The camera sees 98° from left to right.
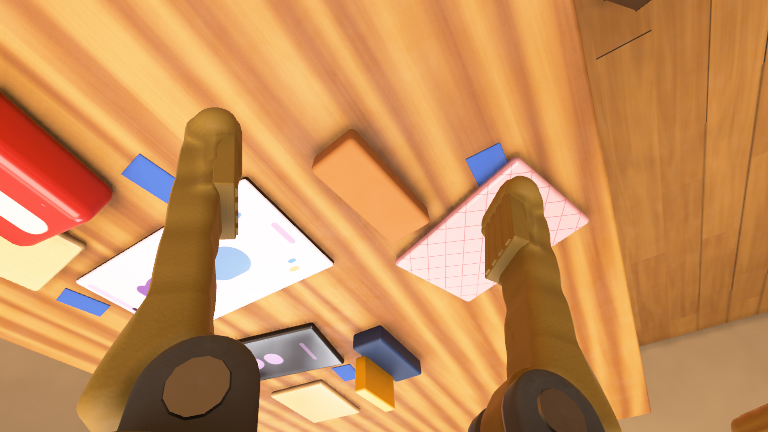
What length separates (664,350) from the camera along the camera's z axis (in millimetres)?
1891

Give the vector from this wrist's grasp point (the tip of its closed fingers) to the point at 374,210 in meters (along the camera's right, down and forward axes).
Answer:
(-0.006, 0.011, 0.185)

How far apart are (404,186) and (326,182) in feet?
0.246

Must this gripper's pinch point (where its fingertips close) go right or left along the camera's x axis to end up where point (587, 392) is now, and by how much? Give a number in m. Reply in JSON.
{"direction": "right", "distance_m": 0.047}

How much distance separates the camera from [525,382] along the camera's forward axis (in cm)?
6.6

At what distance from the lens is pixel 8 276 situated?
1.254 feet

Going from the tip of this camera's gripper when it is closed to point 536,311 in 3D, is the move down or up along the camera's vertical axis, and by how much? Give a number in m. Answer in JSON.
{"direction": "down", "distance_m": 0.042}

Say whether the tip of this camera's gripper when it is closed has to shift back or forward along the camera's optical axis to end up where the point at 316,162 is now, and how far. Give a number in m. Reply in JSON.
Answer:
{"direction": "forward", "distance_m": 0.156}

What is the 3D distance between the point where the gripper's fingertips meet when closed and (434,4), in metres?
0.172

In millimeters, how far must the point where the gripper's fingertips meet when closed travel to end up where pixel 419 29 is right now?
167

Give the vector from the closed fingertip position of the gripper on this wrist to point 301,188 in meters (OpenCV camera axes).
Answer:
(-0.079, -0.011, 0.197)

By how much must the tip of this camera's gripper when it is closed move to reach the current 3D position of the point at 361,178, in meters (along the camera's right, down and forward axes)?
(-0.016, -0.017, 0.161)

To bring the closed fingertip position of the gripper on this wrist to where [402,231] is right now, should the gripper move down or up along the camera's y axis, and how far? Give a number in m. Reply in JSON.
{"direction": "down", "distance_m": 0.032}

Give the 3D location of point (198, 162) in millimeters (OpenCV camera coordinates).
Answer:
(-53, -15, 96)

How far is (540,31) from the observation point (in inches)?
9.84

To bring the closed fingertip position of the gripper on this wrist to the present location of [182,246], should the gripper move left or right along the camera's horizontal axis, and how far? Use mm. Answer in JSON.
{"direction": "left", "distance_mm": 40}

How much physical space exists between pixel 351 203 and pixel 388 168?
0.156 ft

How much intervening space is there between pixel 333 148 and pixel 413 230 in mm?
116

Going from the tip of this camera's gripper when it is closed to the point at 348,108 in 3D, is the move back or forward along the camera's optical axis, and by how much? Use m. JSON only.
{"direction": "forward", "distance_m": 0.147}

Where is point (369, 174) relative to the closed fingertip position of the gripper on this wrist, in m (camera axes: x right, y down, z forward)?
(-0.009, -0.020, 0.159)
